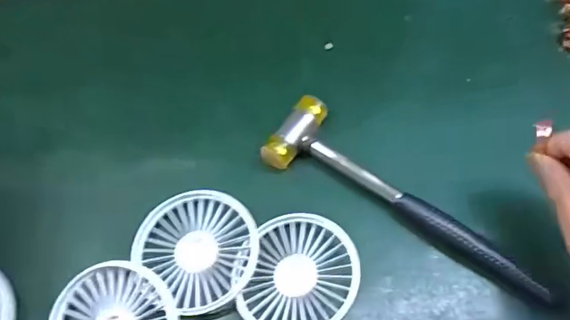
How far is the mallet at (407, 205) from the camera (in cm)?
36.9
